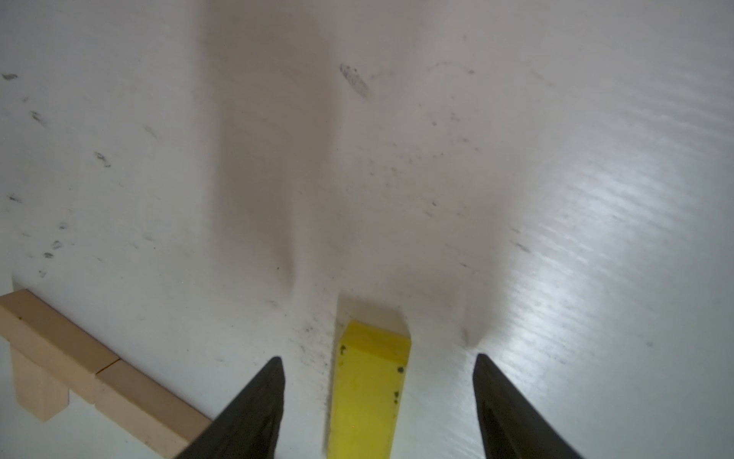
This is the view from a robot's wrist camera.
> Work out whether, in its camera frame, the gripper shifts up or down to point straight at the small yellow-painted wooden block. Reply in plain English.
Move the hand down.
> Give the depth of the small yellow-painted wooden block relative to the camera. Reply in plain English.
Looks like 10.5 centimetres.
